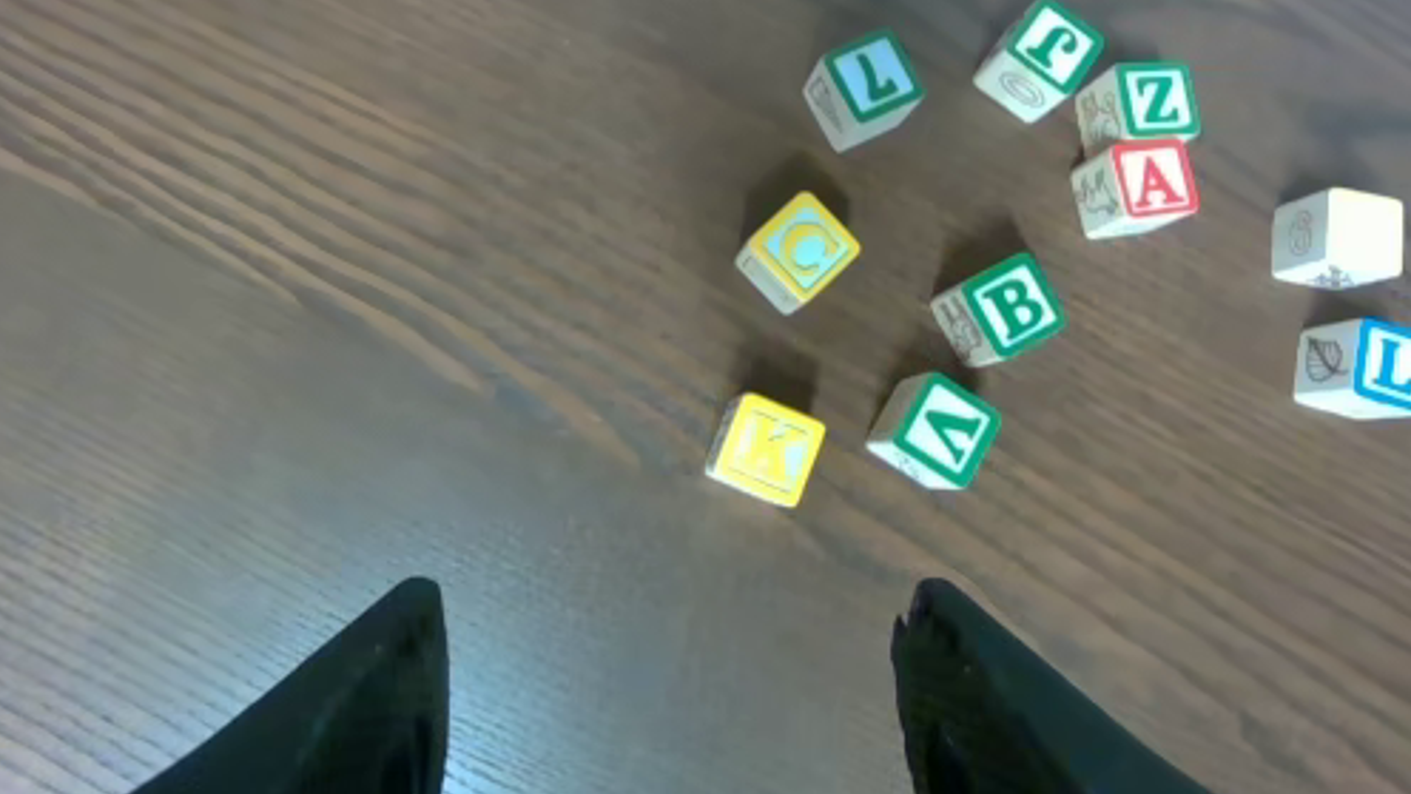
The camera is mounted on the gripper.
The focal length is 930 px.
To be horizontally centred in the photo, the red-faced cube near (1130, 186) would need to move left.
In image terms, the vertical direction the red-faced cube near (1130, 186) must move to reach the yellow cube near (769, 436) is down.
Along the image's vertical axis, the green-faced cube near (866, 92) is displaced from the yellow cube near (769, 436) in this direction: up.
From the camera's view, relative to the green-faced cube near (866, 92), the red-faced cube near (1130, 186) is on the right.
